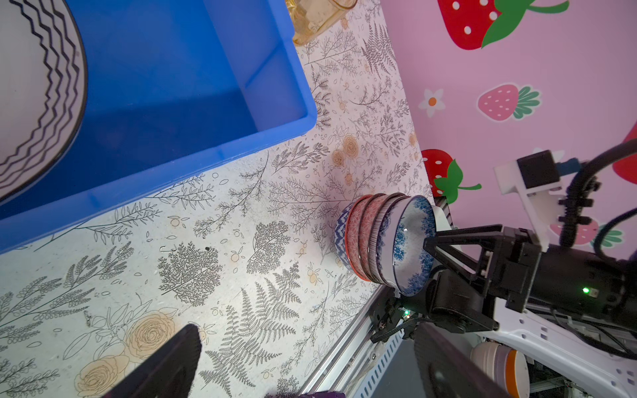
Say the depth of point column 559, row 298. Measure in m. 0.213 metres
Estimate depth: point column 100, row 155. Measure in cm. 19.0 centimetres
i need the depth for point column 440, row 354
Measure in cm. 7.5 centimetres
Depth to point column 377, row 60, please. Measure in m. 0.461 metres
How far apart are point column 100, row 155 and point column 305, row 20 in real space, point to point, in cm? 26.7 centimetres
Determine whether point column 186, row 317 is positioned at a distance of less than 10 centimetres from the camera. no
